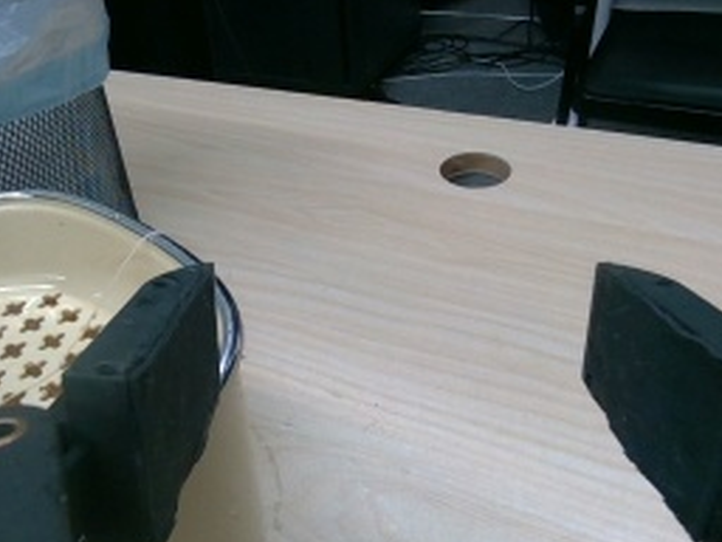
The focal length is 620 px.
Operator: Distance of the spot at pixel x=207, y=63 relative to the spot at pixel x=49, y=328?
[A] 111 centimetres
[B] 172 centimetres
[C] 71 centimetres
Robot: B
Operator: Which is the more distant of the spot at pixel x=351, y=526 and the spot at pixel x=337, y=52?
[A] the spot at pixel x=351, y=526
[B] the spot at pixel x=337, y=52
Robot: B
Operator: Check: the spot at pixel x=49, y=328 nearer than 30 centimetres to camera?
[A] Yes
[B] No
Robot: A
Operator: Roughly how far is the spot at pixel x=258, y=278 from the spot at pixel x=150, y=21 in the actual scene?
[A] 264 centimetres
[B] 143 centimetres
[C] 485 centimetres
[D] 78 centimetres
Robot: B
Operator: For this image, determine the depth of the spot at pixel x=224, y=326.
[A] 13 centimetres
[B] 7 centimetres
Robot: A
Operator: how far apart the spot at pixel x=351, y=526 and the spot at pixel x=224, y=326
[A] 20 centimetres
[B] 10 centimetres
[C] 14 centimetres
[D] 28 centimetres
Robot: C
